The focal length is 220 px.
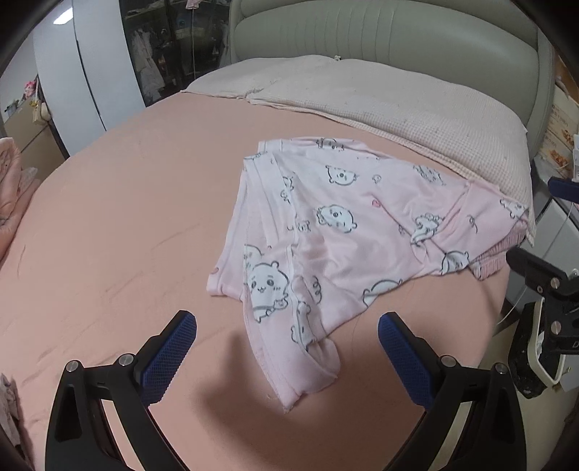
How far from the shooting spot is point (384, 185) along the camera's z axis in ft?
0.686

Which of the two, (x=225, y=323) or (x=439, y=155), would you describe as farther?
(x=439, y=155)

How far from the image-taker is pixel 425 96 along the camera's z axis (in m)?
0.318

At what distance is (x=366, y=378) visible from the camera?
119mm

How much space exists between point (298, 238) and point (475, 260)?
0.154 meters

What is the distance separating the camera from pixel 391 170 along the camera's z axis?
0.217m

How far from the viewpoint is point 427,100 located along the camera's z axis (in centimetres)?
30.5

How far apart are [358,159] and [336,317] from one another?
0.205 m

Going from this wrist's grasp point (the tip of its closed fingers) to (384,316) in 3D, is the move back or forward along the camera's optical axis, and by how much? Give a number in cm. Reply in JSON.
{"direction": "back", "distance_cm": 2.7}

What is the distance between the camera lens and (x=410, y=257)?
0.158 metres

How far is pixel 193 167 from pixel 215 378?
0.953ft

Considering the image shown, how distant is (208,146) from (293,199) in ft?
0.785

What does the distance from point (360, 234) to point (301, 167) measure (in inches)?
4.71

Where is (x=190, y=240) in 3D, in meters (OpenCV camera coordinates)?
(-0.096, -0.008, 0.209)

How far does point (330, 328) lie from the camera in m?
0.139

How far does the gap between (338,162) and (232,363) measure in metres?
0.246

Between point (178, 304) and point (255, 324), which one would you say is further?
point (178, 304)

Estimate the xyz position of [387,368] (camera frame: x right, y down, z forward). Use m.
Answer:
(0.065, 0.078, 0.121)

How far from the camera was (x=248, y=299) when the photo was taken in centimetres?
14.9

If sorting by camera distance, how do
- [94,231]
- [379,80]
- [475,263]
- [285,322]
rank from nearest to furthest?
[285,322] < [475,263] < [94,231] < [379,80]

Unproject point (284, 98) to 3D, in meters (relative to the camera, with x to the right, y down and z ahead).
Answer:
(-0.006, -0.346, 0.432)

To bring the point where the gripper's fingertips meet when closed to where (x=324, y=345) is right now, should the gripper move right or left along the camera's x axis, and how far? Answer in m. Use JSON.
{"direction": "right", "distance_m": 0.022}

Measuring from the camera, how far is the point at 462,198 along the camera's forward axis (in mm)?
147

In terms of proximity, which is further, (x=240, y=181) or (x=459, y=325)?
(x=240, y=181)

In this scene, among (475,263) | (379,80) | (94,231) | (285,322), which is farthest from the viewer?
(379,80)

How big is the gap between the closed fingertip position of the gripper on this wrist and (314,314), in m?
0.018

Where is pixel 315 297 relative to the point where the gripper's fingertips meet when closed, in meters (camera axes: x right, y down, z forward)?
(0.019, -0.003, 0.011)
